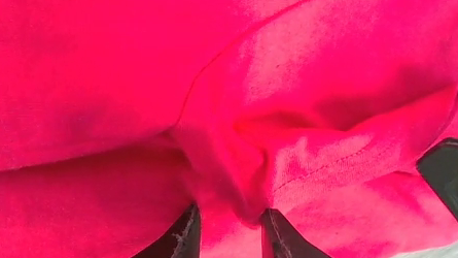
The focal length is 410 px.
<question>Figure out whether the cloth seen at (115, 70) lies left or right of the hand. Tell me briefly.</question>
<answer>Going by the photo, left.</answer>
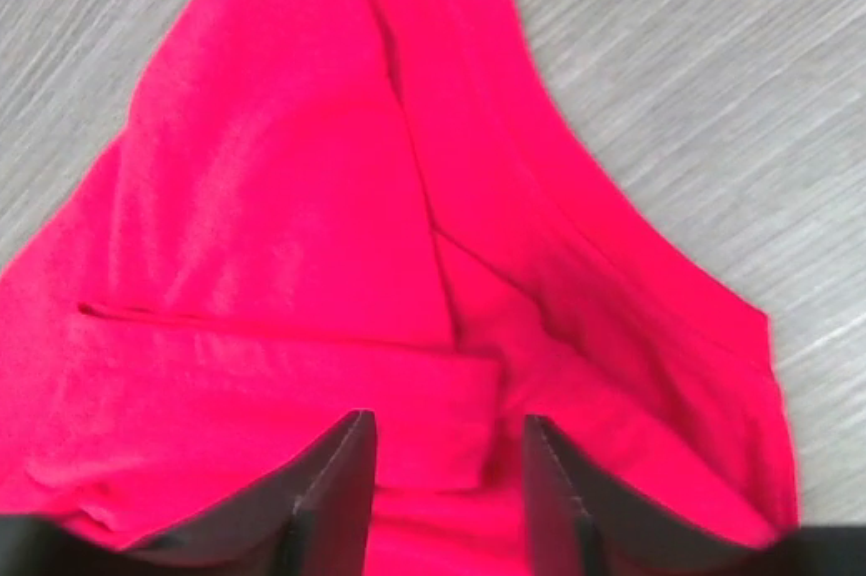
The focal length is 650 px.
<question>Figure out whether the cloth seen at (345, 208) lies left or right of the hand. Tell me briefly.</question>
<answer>Going by the photo, left.</answer>
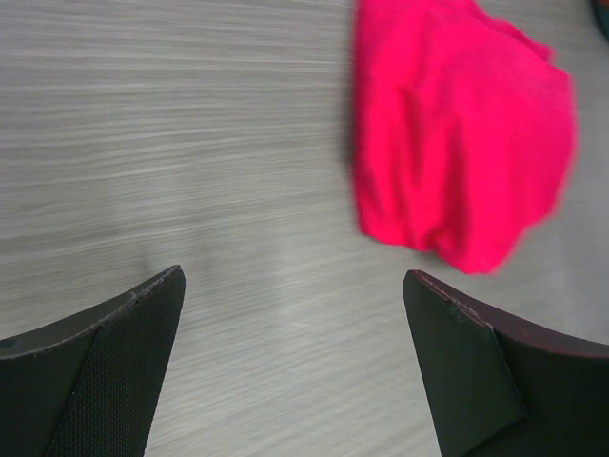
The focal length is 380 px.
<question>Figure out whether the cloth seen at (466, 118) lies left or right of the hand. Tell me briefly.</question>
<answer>Going by the photo, right.</answer>
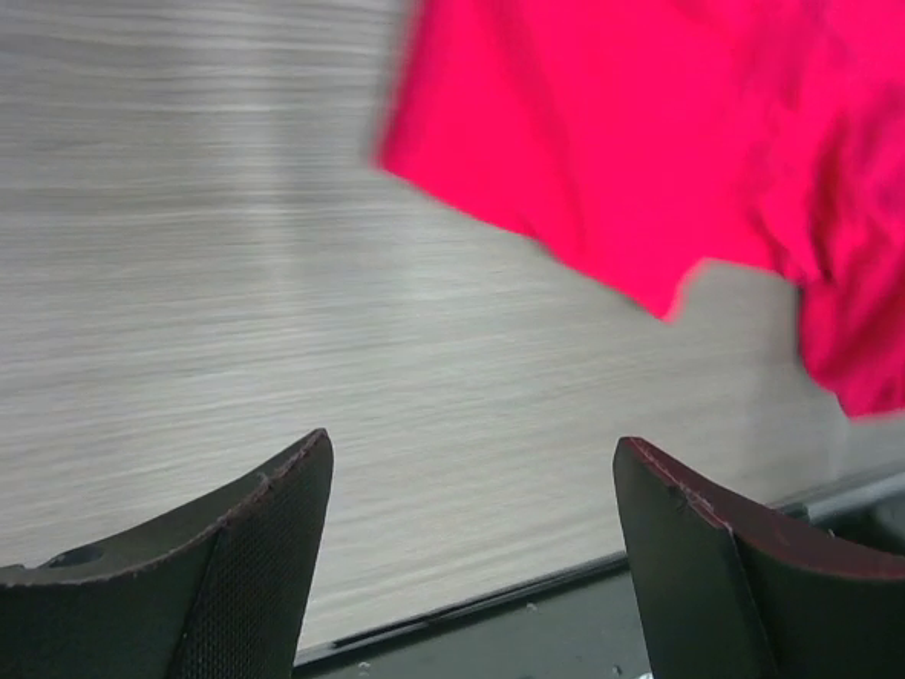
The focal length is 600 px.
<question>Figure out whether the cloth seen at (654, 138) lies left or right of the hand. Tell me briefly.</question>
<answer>Going by the photo, right.</answer>
